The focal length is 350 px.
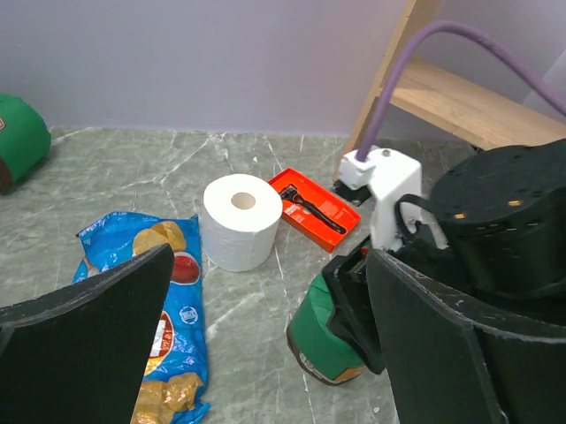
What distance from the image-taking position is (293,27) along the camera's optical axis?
2.048 ft

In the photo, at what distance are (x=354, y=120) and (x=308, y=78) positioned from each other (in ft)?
0.538

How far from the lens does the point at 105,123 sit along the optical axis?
686mm

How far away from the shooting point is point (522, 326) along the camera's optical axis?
0.219 ft

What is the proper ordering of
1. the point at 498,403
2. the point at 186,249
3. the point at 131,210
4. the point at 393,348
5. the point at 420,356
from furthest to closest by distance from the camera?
the point at 131,210, the point at 186,249, the point at 393,348, the point at 420,356, the point at 498,403

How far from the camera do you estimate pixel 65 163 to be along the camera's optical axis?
0.604 m

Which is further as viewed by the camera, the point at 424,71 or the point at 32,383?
the point at 424,71

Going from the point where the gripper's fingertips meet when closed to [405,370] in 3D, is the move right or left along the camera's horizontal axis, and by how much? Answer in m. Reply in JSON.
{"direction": "right", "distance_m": 0.043}

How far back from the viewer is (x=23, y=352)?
6.5cm

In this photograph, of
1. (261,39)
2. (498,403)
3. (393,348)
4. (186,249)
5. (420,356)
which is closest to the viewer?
(498,403)

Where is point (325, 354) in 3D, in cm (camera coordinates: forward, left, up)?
(39.2, -4.9, -16.0)

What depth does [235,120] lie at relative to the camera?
0.743m

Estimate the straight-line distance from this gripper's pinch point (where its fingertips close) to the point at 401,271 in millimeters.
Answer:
59

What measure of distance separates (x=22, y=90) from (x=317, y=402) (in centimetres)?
70.3

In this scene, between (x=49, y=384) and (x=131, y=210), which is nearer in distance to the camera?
(x=49, y=384)

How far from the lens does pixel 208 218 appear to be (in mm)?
472

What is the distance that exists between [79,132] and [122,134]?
0.256 feet

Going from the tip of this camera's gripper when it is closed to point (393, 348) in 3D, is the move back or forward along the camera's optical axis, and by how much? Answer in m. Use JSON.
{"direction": "back", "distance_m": 0.037}

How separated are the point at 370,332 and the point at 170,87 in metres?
0.592

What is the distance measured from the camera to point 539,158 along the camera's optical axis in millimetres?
149

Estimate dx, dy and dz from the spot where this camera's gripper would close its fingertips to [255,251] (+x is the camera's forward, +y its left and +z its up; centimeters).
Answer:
(34.9, 3.2, -3.6)

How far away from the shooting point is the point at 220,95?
695 millimetres

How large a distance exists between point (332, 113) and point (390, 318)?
0.720 metres

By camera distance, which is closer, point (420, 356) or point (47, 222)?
point (420, 356)

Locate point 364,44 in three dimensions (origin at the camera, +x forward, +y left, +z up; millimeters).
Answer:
(676, -163, 334)

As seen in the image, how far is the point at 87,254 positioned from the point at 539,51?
0.968 metres

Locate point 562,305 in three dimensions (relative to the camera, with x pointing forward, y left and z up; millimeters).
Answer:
(166, -137, -44)
